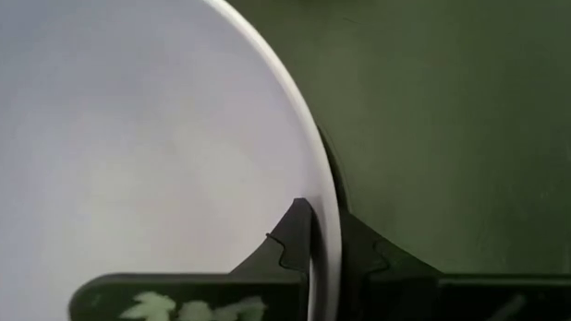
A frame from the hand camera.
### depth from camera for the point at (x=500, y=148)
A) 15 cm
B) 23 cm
B

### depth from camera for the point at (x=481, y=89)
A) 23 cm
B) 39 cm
A

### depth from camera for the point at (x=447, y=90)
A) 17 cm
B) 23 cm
B

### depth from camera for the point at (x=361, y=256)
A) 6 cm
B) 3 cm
A

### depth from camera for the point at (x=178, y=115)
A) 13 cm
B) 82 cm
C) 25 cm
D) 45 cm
A

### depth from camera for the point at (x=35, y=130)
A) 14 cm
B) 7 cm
A

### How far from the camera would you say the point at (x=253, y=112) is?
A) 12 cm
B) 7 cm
A

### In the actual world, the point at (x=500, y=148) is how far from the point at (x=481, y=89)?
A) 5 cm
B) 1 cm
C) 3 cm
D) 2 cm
A

